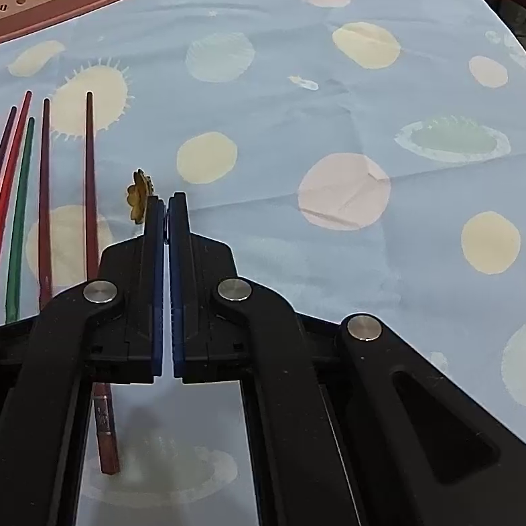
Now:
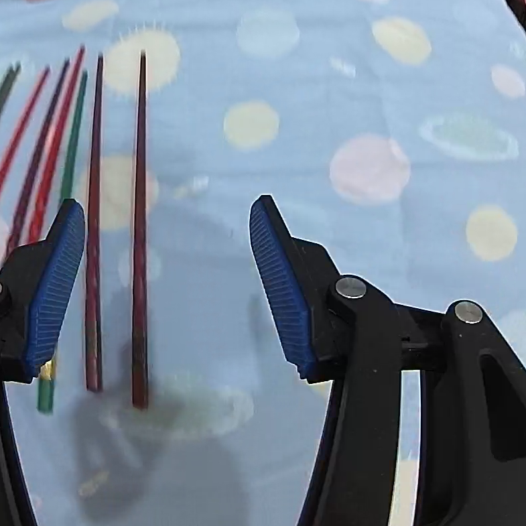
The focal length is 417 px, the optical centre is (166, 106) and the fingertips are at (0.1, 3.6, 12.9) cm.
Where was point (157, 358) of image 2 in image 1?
[124, 422]
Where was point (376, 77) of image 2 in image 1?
[342, 88]
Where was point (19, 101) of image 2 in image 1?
out of view
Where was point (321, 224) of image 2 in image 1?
[293, 260]
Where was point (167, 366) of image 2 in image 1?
[136, 429]
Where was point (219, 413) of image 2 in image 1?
[200, 476]
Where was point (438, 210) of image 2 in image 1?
[426, 226]
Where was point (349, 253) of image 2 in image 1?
[328, 290]
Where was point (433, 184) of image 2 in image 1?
[417, 197]
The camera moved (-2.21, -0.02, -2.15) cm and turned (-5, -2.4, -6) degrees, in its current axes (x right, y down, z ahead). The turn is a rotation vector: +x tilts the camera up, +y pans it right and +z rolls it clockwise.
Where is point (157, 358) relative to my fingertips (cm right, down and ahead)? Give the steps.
In image 1: (124, 422)
Lens distortion: too large to triangulate
Depth ≈ 18.2 cm
Right of the camera ≈ -0.5 cm
Down from the camera ≈ 12.7 cm
Offset = (right, down, depth) - fingertips = (-0.5, 12.7, 18.2) - (0.1, 3.6, 12.9) = (-0.6, 9.1, 5.3) cm
If I closed now, would that point be between the fingertips? no
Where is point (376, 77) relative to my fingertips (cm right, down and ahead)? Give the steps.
In image 1: (342, 88)
Lens distortion: too large to triangulate
Depth ≈ 25.6 cm
Right of the camera ≈ 14.2 cm
Down from the camera ≈ -2.0 cm
Offset = (right, down, depth) - fingertips = (14.2, -2.0, 25.6) - (0.1, 3.6, 12.9) = (14.1, -5.6, 12.7) cm
If I closed now, would that point be between the fingertips? no
